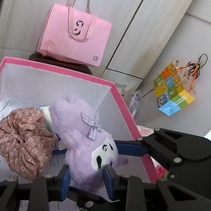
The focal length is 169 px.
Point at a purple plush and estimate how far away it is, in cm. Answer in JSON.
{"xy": [84, 148], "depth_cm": 15.1}
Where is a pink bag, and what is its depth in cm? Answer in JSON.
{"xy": [74, 35], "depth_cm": 71.4}
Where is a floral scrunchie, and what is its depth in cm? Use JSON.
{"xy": [24, 143], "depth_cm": 22.3}
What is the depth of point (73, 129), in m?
0.151
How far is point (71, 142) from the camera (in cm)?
14.7
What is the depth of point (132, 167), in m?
0.233
